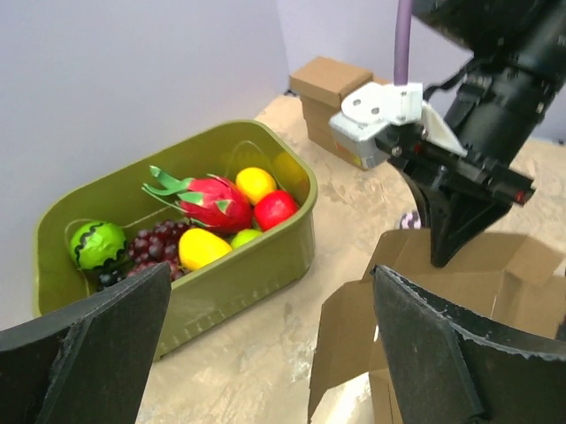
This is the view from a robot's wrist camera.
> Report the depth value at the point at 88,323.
8.7 centimetres
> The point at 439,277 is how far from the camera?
32.4 centimetres
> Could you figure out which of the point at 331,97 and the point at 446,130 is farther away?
the point at 331,97
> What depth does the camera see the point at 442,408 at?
8.2 centimetres
